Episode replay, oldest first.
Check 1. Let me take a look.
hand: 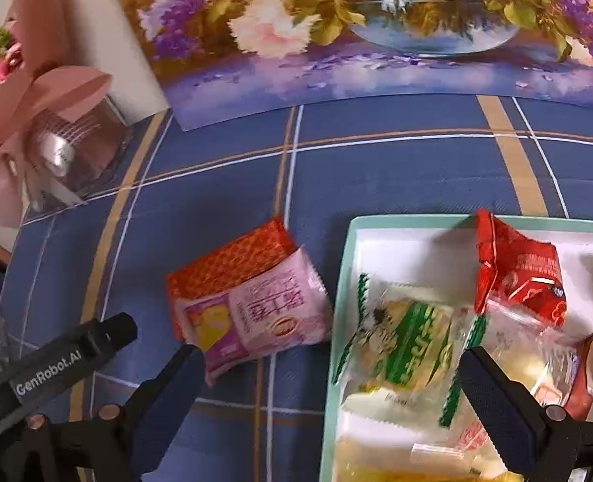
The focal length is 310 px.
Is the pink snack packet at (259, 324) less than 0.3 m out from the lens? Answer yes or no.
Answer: Yes.
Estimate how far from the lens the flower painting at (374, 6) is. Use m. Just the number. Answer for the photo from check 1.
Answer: 0.213
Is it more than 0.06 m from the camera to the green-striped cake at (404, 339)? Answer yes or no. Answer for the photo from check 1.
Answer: Yes.
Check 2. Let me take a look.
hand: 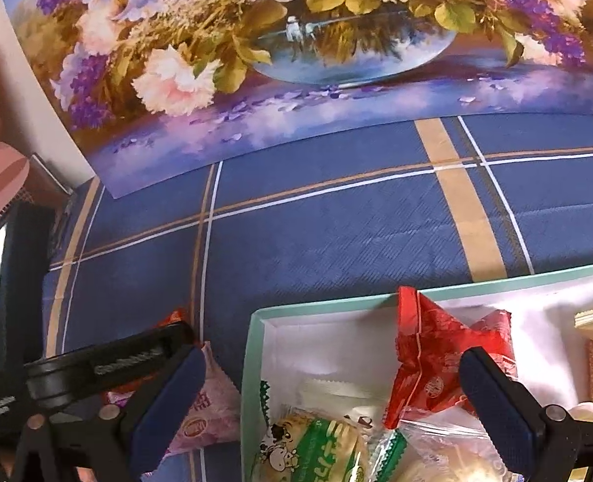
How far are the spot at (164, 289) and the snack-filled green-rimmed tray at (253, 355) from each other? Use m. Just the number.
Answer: 0.120
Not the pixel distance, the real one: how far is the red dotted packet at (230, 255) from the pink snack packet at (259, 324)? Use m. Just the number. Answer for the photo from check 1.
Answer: 0.077
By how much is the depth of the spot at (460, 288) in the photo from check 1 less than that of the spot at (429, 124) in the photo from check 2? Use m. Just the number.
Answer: 0.067
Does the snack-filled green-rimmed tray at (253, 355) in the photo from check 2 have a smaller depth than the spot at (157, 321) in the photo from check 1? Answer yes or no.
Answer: Yes.
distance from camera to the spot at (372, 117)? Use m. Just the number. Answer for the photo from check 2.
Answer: 0.257
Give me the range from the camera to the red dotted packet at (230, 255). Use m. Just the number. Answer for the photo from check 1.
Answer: 0.239
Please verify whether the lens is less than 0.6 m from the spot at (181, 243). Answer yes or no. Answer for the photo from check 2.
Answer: Yes.
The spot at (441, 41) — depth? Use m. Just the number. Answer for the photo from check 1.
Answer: 0.225
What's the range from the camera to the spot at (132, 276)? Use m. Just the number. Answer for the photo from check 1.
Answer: 0.279
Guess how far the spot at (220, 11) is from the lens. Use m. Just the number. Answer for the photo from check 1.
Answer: 0.234
